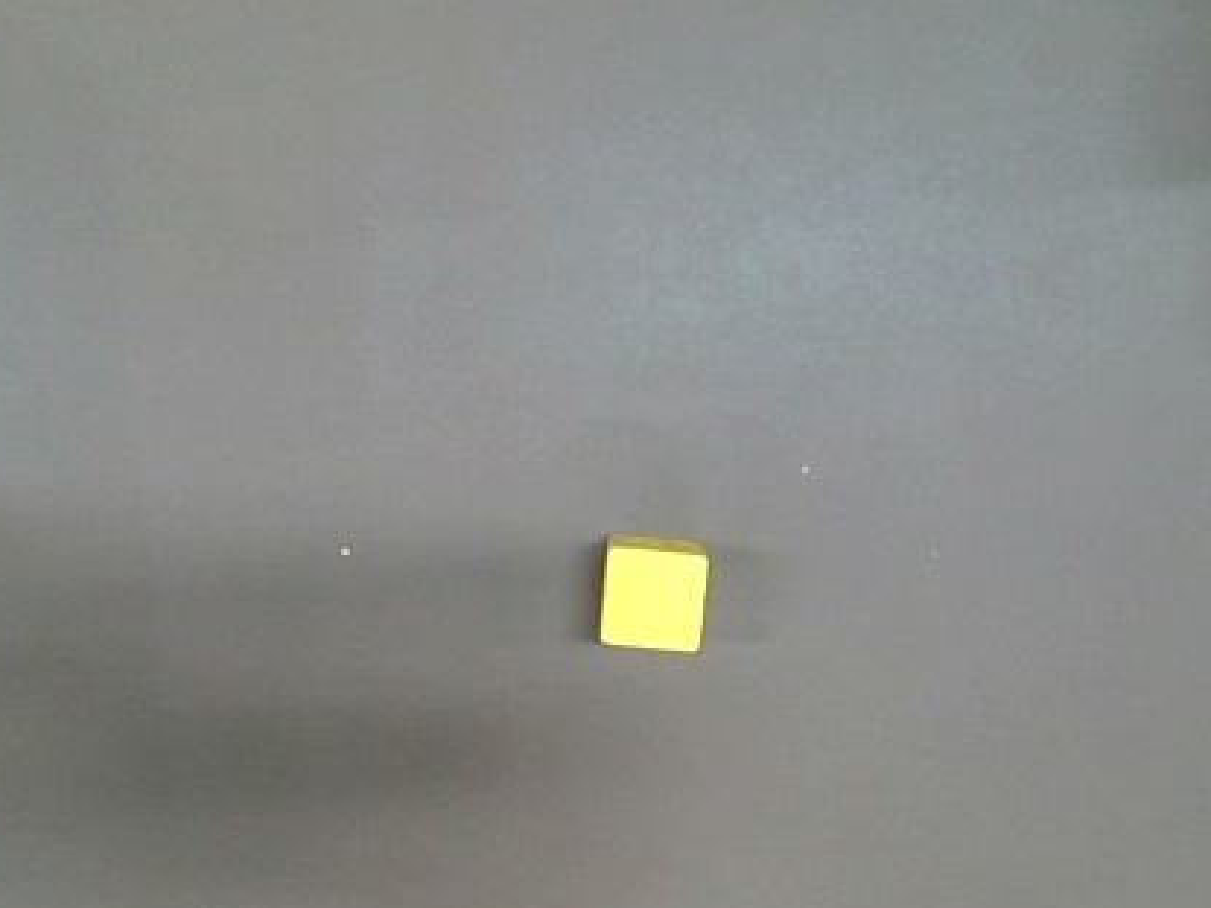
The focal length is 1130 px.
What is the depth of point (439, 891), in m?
0.643
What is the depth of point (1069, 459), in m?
0.584
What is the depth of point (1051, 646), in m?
0.603
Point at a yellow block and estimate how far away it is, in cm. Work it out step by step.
Pixel: (655, 579)
Endpoints: (649, 649), (659, 539)
Size in the image = sqrt((659 - 649)**2 + (649 - 539)**2) = 110 px
True size ~ 5.5 cm
Distance from the camera = focal length * true size / size in the image = 1130 * 5.5 / 110 = 56.5 cm
